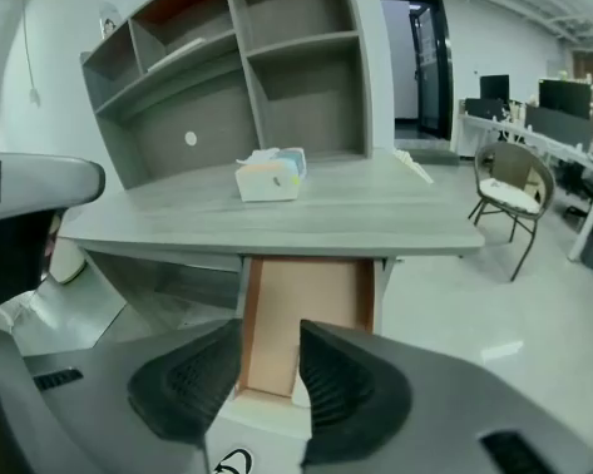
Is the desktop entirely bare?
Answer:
No, it is not.
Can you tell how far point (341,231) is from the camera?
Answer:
19.1 cm
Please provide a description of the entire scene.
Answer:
A grey desk with shelving above it stands in a bright office, and a tissue box rests on its surface. Below the desktop, a drawer is pulled open in front of the dark gripper fingers. In the background on the right, there is a chair with a light cushion near a row of desks with monitors.
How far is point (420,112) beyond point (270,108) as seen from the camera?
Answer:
233.4 cm
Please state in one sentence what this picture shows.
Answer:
The picture shows a grey desk with an open drawer in an office, viewed from behind a pair of dark gripper fingers.
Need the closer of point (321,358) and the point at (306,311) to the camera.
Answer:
point (321,358)
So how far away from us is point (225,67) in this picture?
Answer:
39.1 cm
